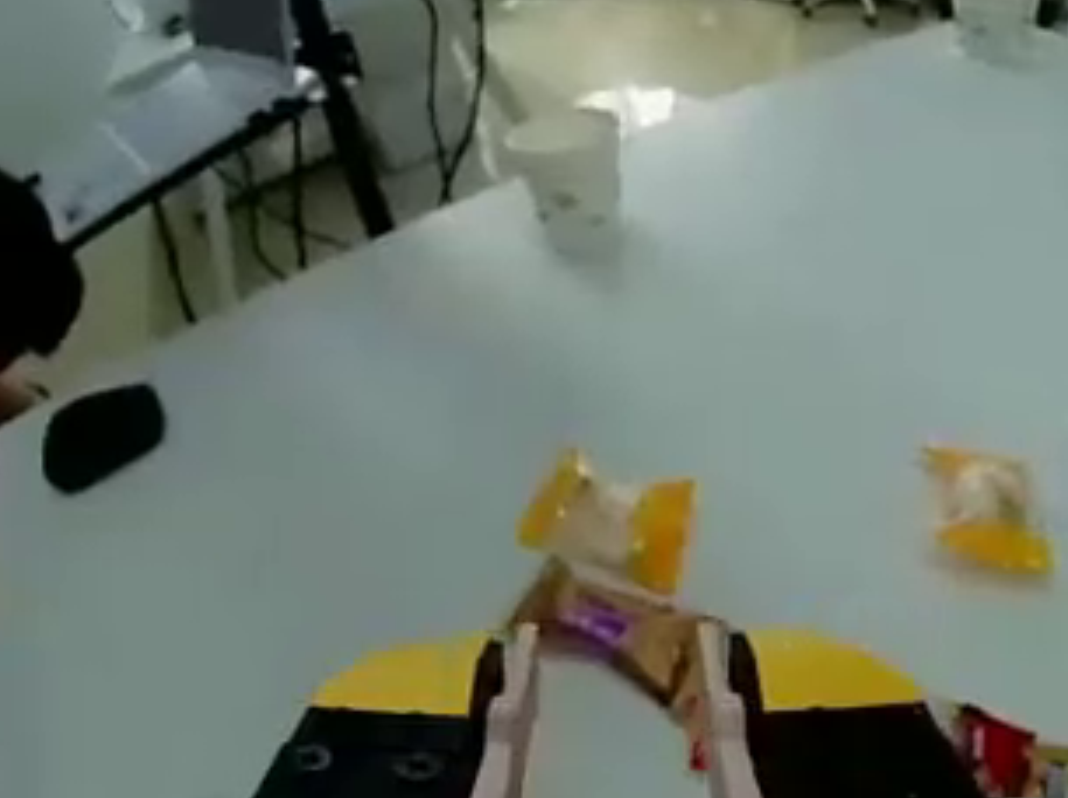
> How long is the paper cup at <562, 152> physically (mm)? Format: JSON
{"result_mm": 96}
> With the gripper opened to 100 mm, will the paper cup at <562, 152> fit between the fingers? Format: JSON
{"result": true}
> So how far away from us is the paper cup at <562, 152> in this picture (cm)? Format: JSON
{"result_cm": 47}
